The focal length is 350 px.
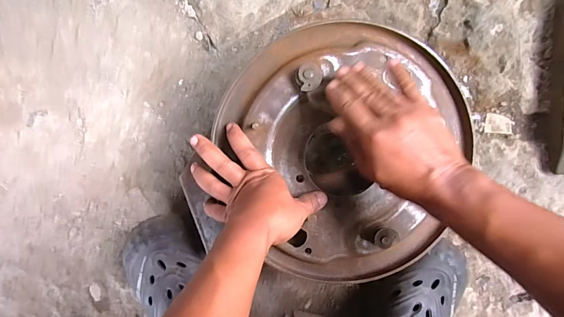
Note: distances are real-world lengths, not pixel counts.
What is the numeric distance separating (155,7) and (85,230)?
13.28 inches

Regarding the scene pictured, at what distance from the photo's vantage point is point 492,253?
281 mm

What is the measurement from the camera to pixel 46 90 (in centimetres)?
50.5

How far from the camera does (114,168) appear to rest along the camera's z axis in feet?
1.70

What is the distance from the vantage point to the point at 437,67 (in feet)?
1.34

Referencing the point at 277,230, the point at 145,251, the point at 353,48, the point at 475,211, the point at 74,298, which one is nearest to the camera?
the point at 475,211

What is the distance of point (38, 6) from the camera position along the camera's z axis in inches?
18.99

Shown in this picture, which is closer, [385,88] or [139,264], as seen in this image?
[385,88]

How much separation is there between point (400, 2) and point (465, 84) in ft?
0.47

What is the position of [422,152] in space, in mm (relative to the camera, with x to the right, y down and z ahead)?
(123, -6, 308)

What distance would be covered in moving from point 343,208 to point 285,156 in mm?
93

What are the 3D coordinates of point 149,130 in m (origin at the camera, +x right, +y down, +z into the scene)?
(-0.193, -0.040, 0.515)

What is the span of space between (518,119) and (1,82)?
727 mm

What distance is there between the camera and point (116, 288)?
53.2 cm

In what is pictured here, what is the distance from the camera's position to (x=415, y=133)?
310 mm

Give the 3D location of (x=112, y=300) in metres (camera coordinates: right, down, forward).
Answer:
(-0.257, 0.216, 0.537)

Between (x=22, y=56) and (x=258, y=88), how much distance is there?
354mm

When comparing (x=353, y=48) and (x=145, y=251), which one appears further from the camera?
(x=145, y=251)

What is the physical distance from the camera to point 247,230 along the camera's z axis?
30.7 cm

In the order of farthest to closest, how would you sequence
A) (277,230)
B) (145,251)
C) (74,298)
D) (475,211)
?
(74,298) > (145,251) > (277,230) > (475,211)

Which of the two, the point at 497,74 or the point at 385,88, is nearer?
the point at 385,88

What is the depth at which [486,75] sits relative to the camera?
48.5cm

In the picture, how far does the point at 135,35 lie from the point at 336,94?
313 millimetres
